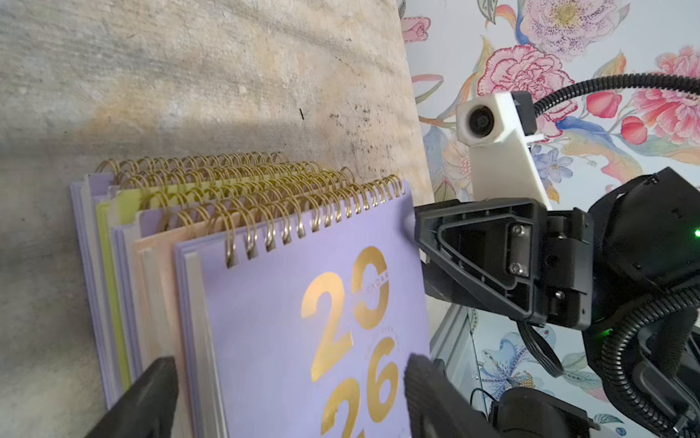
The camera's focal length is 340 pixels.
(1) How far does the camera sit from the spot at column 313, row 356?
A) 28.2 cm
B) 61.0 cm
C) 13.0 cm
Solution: C) 13.0 cm
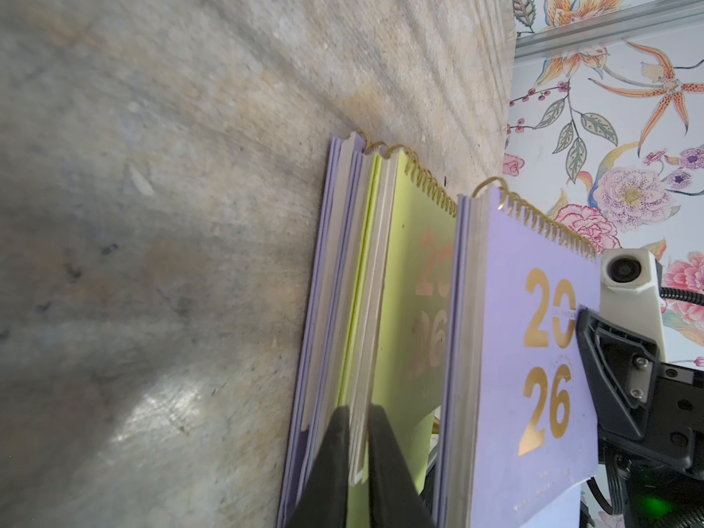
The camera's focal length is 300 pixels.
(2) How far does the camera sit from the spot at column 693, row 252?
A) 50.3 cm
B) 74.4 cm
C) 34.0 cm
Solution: A) 50.3 cm
